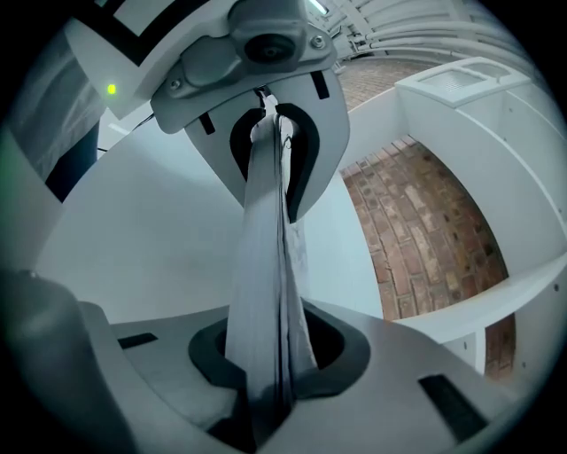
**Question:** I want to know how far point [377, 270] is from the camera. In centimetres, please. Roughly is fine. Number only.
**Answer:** 44

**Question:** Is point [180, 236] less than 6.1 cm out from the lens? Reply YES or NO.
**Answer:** NO

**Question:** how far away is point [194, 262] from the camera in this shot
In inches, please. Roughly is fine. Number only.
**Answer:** 4

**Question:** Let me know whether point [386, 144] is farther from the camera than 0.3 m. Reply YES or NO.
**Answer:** YES

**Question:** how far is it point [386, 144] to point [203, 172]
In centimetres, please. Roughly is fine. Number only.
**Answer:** 79

